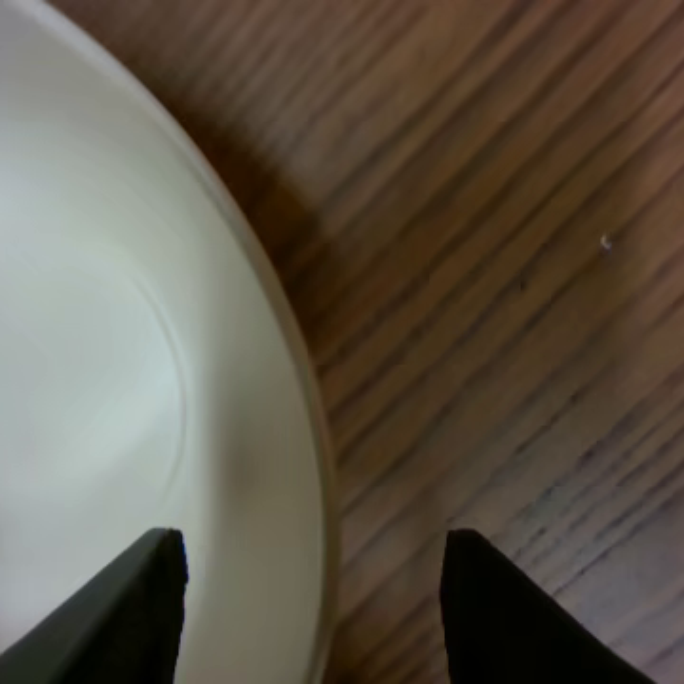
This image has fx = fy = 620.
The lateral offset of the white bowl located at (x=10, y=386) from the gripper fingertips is 2.8in to the left.
